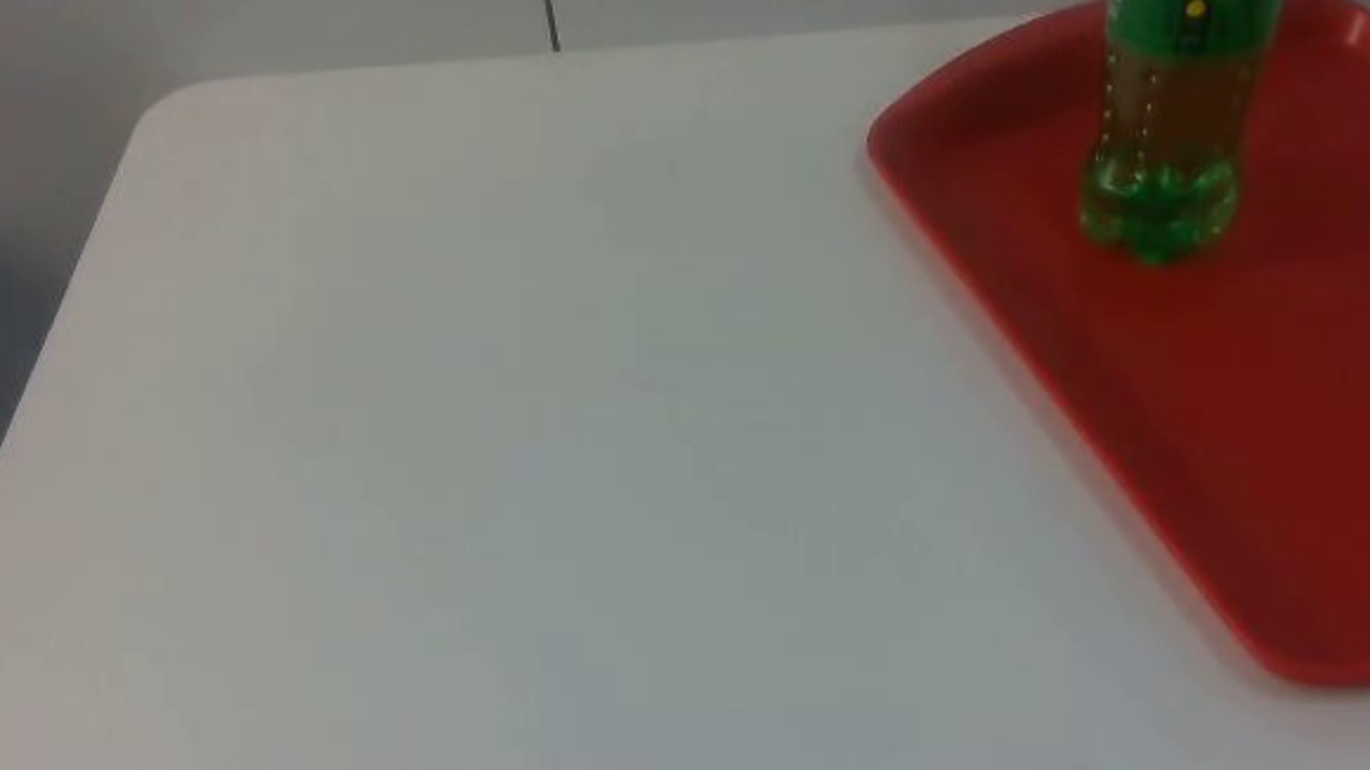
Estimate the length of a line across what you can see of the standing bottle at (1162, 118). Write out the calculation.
Physical size ≈ 5.3 cm
Endpoints: (1104, 110), (1242, 131)
Size in the image = √((1242 - 1104)² + (131 - 110)²) = 140 px
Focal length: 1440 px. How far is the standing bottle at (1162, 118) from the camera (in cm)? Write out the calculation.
Depth = focal length × physical size / size in the image = 1440 × 5.3 / 140 = 54.5 cm
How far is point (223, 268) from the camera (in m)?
0.650
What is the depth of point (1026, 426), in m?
0.546
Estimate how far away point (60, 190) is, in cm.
79.8
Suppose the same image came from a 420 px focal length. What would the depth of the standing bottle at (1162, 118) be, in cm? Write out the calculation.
Depth = focal length × physical size / size in the image = 420 × 5.3 / 140 = 15.9 cm
